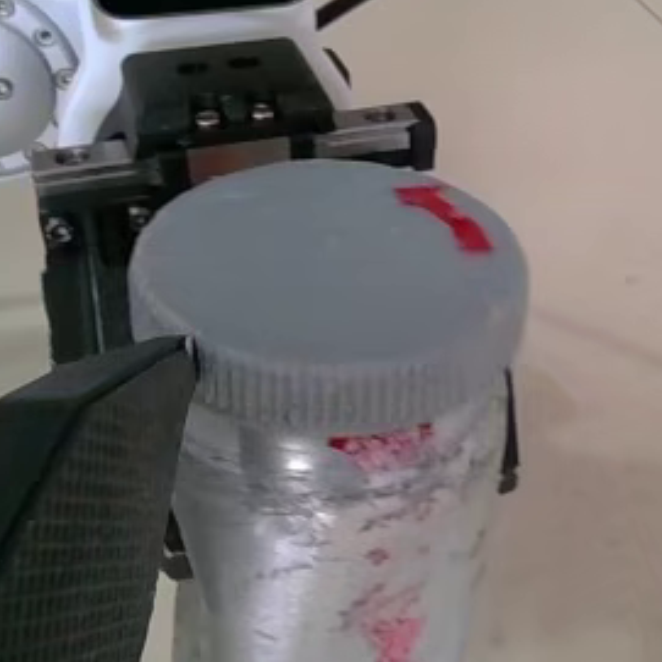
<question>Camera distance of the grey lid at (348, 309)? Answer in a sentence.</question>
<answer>The depth of the grey lid at (348, 309) is 11.2 centimetres.</answer>
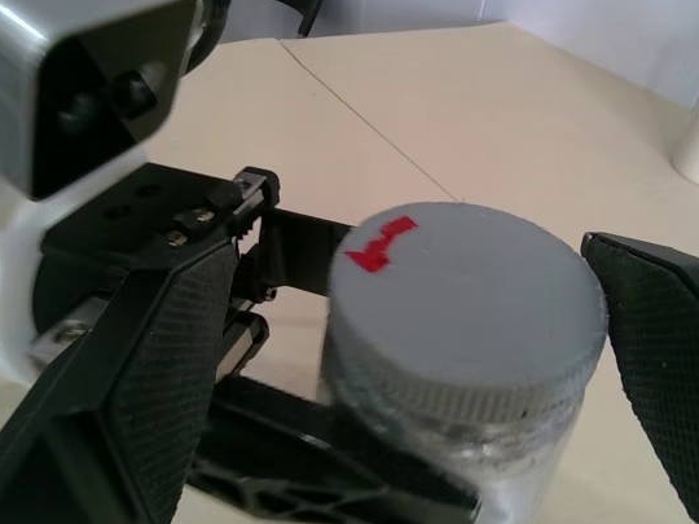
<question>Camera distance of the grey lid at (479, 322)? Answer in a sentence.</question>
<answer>The depth of the grey lid at (479, 322) is 7.9 centimetres.</answer>
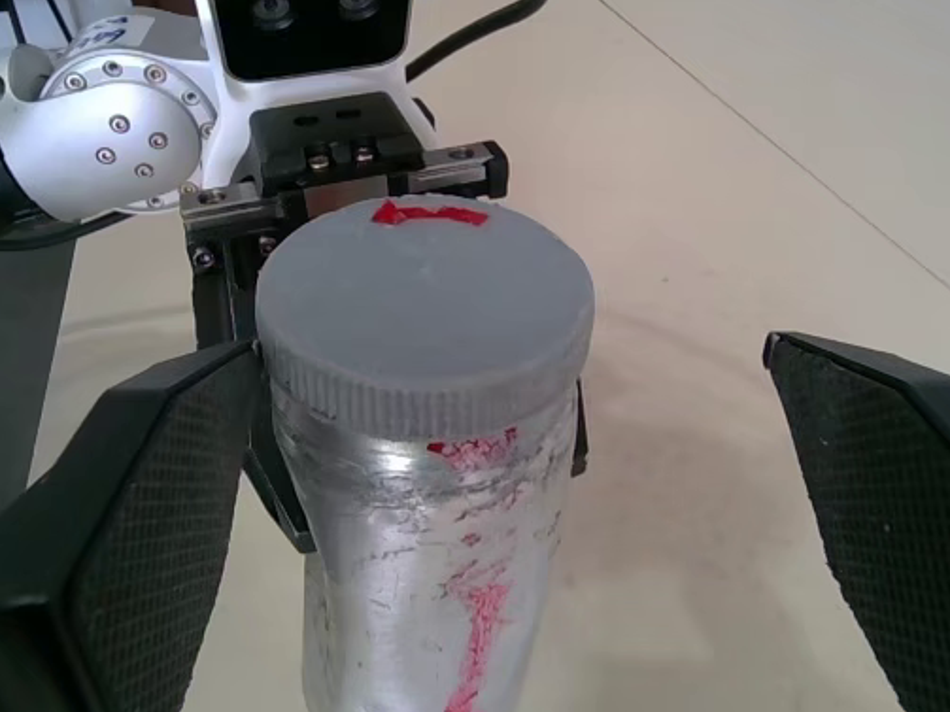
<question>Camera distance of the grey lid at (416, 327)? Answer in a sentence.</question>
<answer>The depth of the grey lid at (416, 327) is 9.6 centimetres.</answer>
